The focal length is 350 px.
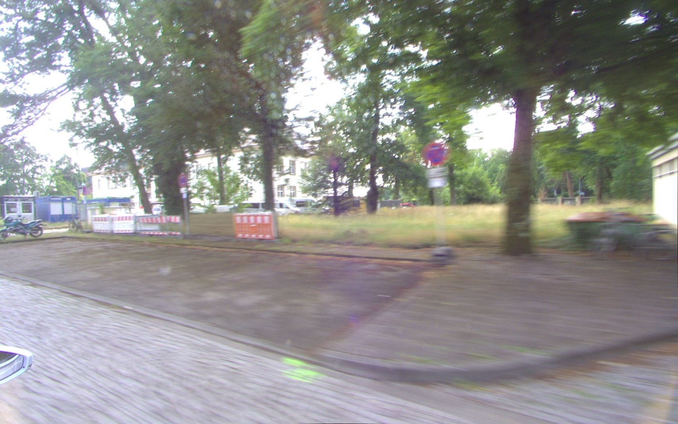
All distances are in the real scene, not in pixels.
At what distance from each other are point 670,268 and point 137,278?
36.4ft

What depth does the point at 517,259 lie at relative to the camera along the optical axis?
25.8 feet

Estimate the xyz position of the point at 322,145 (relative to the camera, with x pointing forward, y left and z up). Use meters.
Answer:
(14.01, 0.67, 2.84)

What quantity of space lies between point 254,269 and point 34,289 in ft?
14.7

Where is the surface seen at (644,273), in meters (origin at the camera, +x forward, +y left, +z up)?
(6.41, -5.65, -0.97)

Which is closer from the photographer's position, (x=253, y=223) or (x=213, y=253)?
(x=213, y=253)

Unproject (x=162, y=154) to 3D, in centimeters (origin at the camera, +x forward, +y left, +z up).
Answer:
(1815, 928, 323)

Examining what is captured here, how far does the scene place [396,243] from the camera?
1092 cm

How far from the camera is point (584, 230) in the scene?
9027 mm

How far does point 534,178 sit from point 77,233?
23.9 metres

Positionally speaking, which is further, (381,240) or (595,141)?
(595,141)

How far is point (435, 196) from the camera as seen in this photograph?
49504 mm

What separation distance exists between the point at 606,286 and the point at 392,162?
30.5 m

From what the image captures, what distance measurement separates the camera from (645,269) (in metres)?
6.69

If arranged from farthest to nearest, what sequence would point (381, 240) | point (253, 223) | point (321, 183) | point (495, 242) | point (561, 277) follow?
point (321, 183) > point (253, 223) > point (381, 240) > point (495, 242) > point (561, 277)

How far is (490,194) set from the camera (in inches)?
2009

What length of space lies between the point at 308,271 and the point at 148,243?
10.4 meters

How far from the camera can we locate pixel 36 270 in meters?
9.64

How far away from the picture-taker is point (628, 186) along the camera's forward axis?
34.5m

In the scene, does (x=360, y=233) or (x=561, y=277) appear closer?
(x=561, y=277)

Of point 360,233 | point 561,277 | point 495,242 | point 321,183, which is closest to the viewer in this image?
point 561,277

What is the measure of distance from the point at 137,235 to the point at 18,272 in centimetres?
929

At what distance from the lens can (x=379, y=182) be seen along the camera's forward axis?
35.2 metres
